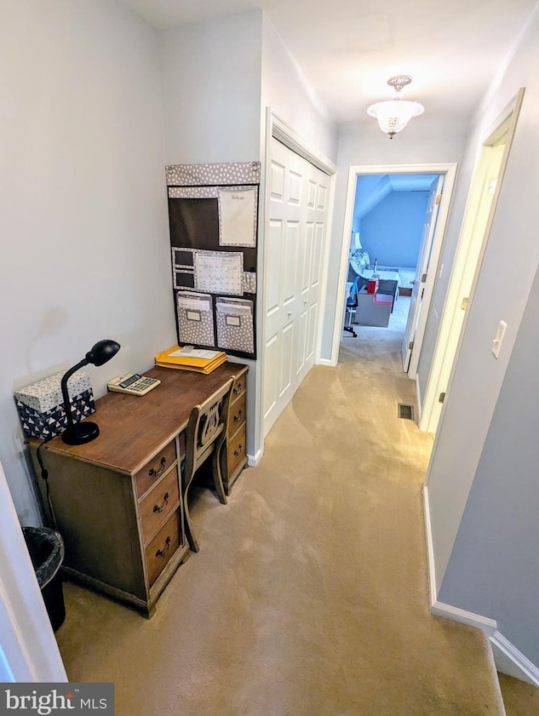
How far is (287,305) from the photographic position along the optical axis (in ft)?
8.39

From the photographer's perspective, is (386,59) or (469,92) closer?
(386,59)

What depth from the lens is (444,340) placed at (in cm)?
243

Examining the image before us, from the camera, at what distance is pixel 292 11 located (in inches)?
57.6

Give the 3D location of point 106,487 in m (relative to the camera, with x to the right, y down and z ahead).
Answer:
(-0.58, 0.46, 1.20)

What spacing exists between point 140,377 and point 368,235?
8.81m

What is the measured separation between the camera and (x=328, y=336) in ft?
12.4

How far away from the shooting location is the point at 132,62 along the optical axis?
4.99 ft

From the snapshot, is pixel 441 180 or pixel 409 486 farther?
pixel 441 180

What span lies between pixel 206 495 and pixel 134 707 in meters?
0.96

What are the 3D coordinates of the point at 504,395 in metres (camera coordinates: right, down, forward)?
(0.75, 0.12, 1.07)

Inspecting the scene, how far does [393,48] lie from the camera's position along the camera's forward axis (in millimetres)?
1748

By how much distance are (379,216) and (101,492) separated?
30.6 ft

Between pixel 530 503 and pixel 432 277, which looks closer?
pixel 530 503

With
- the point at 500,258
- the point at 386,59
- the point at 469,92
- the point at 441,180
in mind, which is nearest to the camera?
the point at 500,258

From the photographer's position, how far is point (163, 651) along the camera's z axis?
1.24 meters

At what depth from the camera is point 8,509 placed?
689 mm

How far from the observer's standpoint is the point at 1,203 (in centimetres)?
111

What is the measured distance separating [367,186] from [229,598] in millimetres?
6056

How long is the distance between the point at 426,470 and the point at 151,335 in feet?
6.42

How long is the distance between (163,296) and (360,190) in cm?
508

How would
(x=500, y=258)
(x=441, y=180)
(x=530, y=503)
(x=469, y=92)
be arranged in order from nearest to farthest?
(x=530, y=503)
(x=500, y=258)
(x=469, y=92)
(x=441, y=180)

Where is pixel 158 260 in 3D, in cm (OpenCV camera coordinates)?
(-61, -54, 187)
